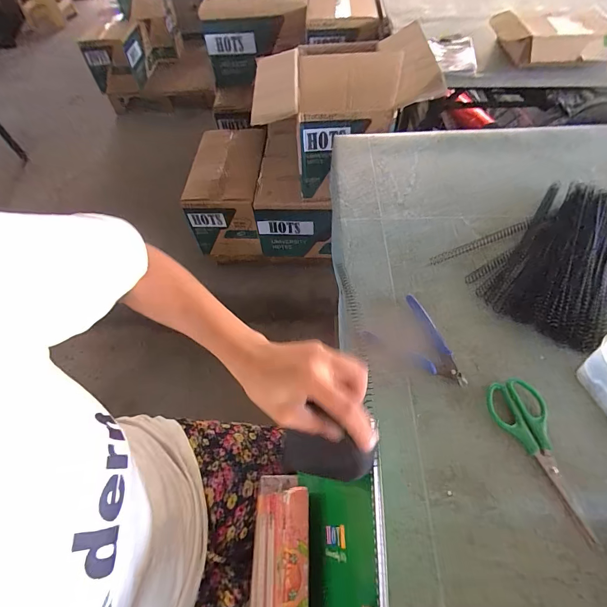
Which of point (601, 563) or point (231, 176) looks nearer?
point (601, 563)

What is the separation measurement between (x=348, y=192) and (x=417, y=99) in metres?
0.565

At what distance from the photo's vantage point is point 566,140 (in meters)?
0.628

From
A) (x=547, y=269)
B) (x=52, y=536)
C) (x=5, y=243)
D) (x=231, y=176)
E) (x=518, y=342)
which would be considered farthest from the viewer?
(x=231, y=176)

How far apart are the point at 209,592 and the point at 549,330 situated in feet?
1.718

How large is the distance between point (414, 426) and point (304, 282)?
49.70 inches

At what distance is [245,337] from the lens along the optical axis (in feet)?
1.050

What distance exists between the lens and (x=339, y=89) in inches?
36.63

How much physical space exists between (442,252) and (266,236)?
964 mm

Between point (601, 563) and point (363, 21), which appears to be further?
point (363, 21)

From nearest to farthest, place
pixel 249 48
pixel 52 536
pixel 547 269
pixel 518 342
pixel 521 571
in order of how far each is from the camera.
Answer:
pixel 52 536, pixel 521 571, pixel 518 342, pixel 547 269, pixel 249 48

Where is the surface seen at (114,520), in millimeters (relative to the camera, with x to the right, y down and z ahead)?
(-141, 163, 252)

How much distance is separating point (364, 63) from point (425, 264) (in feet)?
2.226

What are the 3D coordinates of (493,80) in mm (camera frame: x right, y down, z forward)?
(594, -700, 1055)

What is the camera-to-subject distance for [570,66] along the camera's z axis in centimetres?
103.3

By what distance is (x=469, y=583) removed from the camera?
29.2 centimetres

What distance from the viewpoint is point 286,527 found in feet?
1.194

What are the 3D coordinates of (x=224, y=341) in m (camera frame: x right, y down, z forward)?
(-0.075, 0.036, 0.320)

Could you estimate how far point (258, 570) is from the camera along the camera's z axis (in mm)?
410

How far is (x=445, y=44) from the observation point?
1145 mm

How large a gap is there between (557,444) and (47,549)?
0.447 metres

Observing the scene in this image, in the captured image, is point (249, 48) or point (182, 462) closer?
point (182, 462)

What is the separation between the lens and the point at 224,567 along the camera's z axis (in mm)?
438
